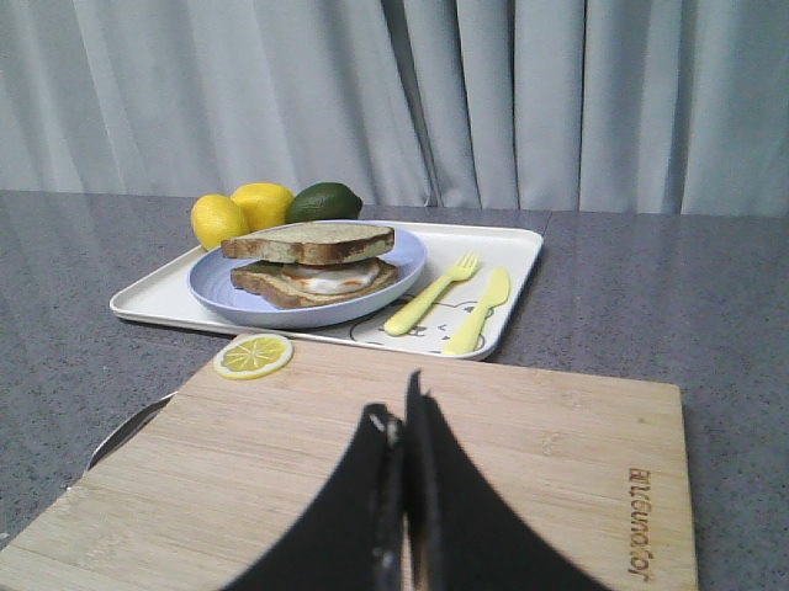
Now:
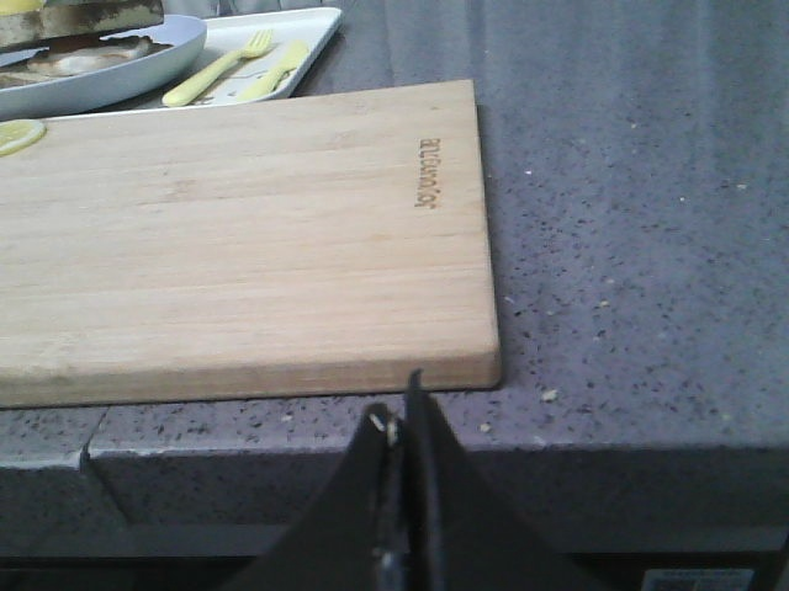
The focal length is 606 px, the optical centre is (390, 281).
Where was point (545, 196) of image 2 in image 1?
[755, 569]
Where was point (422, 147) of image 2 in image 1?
[631, 479]
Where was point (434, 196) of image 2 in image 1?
[646, 562]
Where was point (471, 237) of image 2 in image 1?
out of view
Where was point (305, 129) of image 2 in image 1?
[516, 416]
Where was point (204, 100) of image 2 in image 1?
[417, 330]
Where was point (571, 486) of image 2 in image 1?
out of view
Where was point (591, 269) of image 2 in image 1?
out of view
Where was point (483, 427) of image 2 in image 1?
out of view
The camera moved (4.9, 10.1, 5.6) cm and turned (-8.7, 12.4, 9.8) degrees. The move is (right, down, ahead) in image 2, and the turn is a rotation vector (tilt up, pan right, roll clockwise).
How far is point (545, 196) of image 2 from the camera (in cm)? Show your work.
In image 1: (755, 569)
Lens distortion: small
With the camera's turn undone = (755, 569) rotated by (8.7, -12.4, -9.8) degrees = (612, 396)
Disparity in y = 396 - 196 = 200 px
Pixels from centre = 396 - 281 = 115 px
Depth = (focal length * move down - pixels from centre * move ahead) / disparity = (606 * 10.1 - 115 * 5.6) / 200 = (6120.6 - 644) / 200 = 5476.6 / 200 = 27.4 cm
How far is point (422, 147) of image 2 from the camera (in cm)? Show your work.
In image 1: (631, 479)
Lens distortion: small
With the camera's turn undone = (631, 479) rotated by (8.7, -12.4, -9.8) degrees = (504, 344)
Disparity in y = 344 - 147 = 197 px
Pixels from centre = 344 - 281 = 63 px
Depth = (focal length * move down - pixels from centre * move ahead) / disparity = (606 * 10.1 - 63 * 5.6) / 197 = (6120.6 - 352.8) / 197 = 5767.8 / 197 = 29.3 cm
